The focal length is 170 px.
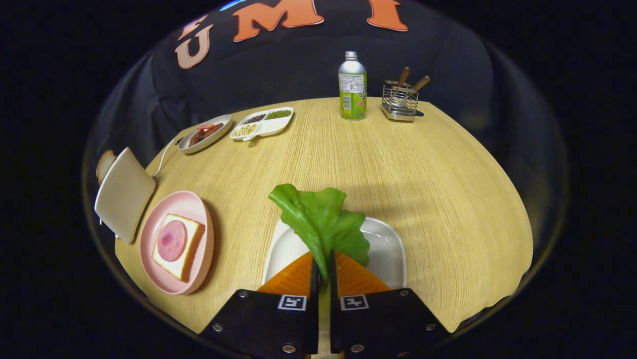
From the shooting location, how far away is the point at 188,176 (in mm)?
309

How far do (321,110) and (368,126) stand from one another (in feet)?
0.537

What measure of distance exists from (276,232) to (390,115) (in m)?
0.356

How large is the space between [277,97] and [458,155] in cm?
66.9

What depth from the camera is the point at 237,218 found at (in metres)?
0.214

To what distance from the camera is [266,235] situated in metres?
0.191

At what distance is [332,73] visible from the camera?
497 mm

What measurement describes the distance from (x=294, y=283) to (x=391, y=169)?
0.224 meters

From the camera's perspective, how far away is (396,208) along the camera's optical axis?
0.635 ft

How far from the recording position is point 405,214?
0.185 m

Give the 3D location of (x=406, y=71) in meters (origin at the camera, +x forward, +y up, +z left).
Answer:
(0.204, 0.226, -0.154)

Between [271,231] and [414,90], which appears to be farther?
[414,90]

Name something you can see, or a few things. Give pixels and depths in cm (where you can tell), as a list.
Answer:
- table (402,168): 24.0 cm
- ham slice (172,240)
- leafy greens (320,219)
- bottle (352,87): 29.3 cm
- bread slice (104,164)
- toaster (124,194)

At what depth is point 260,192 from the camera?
0.805 feet

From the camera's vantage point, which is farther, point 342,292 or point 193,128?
point 193,128

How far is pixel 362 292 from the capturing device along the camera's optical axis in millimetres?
73

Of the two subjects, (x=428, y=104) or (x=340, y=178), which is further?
(x=428, y=104)

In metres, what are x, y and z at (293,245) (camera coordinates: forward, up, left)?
(0.174, -0.085, 0.029)
